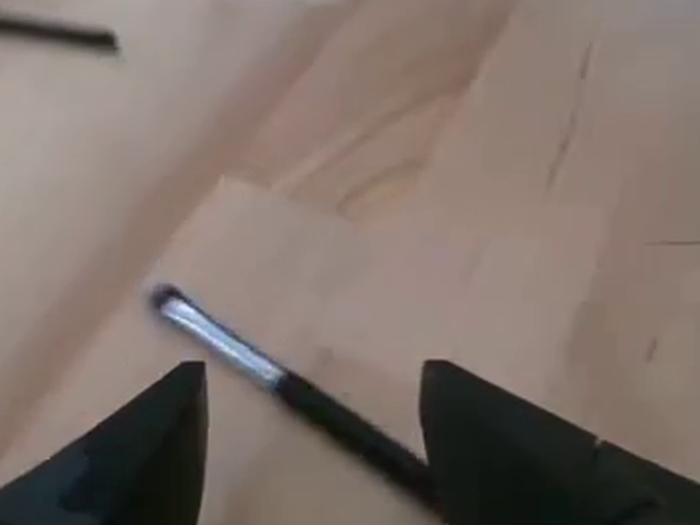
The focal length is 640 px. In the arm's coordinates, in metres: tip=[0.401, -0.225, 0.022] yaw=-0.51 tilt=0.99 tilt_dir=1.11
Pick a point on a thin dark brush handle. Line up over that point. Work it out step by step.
Thin dark brush handle: at (310, 403)
Where the gripper would land: (320, 451)
Gap right in the image ≈ -0.001 m
Gap up in the image ≈ 0.010 m
Image right, in the arm's axes = (cos(yaw), sin(yaw)) = (cos(-0.51), sin(-0.51)) = (0.873, -0.488)
Image up, in the arm's axes = (-sin(yaw), cos(yaw)) = (0.488, 0.873)
Move = gap right × image right + gap up × image up = -0.001 × (0.873, -0.488) + 0.010 × (0.488, 0.873) = (0.004, 0.009) m
Goal = tip + move = (0.401, -0.225) + (0.004, 0.009) = (0.405, -0.216) m
Length of the move = √(0.004² + 0.009²) = 0.010 m
Already lined up (within 0.02 m)? 0.010 < 0.02, so yes
